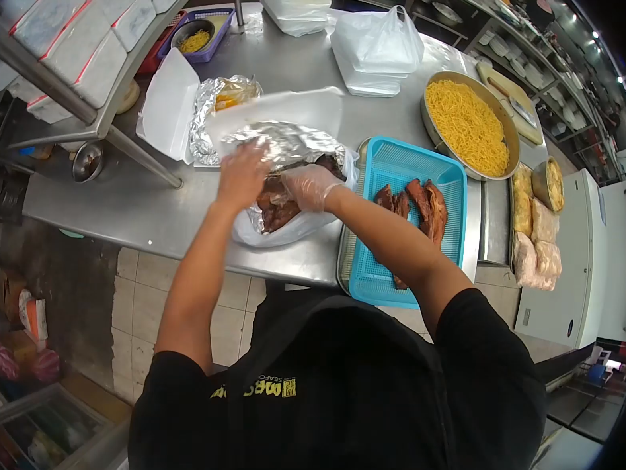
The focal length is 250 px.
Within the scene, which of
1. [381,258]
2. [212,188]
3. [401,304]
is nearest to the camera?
[381,258]

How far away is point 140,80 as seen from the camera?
578mm

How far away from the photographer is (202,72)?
65.3 centimetres

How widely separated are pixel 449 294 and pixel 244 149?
19.00 inches

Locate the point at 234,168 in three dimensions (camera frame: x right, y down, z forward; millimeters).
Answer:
(-156, -134, 460)

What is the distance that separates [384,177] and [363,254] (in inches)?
9.79

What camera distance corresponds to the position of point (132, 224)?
0.565 metres

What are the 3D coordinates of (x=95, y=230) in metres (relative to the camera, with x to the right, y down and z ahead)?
(-0.672, -0.021, 0.537)

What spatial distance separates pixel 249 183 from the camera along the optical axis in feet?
1.492

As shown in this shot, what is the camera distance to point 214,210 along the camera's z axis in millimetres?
422

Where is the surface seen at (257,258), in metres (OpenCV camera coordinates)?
(-0.141, 0.061, 0.614)

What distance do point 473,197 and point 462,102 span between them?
360mm

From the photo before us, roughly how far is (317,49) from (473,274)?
0.932m

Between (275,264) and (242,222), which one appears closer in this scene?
(242,222)

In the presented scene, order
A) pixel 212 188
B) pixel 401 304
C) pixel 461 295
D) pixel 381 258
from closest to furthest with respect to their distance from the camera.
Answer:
1. pixel 461 295
2. pixel 381 258
3. pixel 401 304
4. pixel 212 188

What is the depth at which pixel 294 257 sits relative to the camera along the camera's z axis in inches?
24.51

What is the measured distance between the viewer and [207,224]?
0.408 metres

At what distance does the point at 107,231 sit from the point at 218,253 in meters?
0.484

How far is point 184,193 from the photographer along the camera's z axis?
0.592 meters

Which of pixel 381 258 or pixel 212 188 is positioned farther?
pixel 212 188

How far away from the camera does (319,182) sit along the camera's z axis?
0.464m

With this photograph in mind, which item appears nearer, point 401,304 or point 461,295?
point 461,295

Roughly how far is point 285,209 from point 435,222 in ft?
1.332
